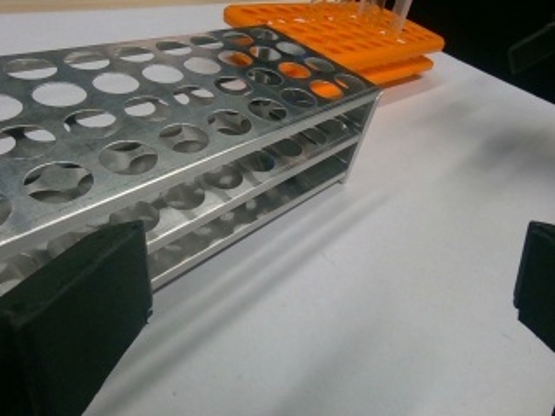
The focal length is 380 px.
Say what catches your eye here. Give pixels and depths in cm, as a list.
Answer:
- metal rack [146,137]: 14.3 cm

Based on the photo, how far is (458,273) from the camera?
23.0 centimetres

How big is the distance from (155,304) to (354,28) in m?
0.342

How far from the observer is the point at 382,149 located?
31.8cm

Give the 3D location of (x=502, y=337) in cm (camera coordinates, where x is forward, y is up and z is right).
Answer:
(20.1, -7.2, 12.5)

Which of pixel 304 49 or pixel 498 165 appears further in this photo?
pixel 498 165

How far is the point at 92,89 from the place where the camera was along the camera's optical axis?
0.159 meters

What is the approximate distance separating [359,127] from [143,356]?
17.5 cm

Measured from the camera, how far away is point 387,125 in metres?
0.350

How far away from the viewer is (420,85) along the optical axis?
438mm

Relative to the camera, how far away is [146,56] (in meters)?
0.201

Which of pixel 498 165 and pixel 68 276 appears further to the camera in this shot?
pixel 498 165

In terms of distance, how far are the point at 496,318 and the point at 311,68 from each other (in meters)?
0.182

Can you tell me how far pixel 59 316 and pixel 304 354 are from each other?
132mm

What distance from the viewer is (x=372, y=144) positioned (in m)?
0.320

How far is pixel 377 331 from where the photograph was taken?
7.43 inches

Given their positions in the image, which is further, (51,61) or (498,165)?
(498,165)

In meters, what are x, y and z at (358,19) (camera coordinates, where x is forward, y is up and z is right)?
(0.417, 0.211, 0.091)
